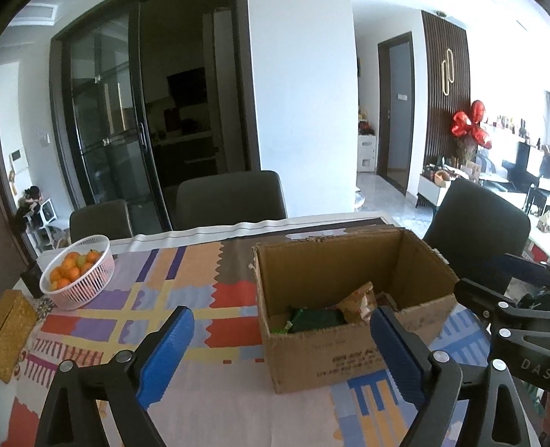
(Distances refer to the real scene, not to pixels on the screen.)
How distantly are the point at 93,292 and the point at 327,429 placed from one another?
56.2 centimetres

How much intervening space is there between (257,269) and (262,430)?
211 millimetres

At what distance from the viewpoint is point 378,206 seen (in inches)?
94.48

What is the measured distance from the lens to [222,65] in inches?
47.68

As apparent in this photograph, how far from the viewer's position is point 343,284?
0.349m

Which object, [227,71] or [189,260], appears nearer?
[189,260]

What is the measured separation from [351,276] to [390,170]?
140.19 inches

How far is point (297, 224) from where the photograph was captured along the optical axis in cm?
65.3

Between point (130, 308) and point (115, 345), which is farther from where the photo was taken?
point (130, 308)

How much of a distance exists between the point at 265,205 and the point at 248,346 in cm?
51.4

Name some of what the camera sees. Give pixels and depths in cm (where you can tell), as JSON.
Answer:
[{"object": "gold box", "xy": [5, 327]}, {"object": "crumpled brown packet", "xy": [357, 303], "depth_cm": 29.8}, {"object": "dark green packet", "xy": [315, 317], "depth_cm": 32.9}, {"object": "open cardboard box", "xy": [322, 360], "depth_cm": 20.7}]

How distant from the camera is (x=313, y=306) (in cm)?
36.6

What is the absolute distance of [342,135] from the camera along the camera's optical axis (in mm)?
1294

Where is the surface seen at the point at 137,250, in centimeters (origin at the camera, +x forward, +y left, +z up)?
(60.0, 40.8, -7.2)

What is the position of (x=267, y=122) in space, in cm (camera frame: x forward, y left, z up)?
(123.9, 4.3, 57.1)

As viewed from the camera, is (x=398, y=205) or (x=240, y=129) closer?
(x=240, y=129)

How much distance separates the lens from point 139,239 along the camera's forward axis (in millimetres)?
658

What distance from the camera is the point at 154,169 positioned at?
1.421 metres
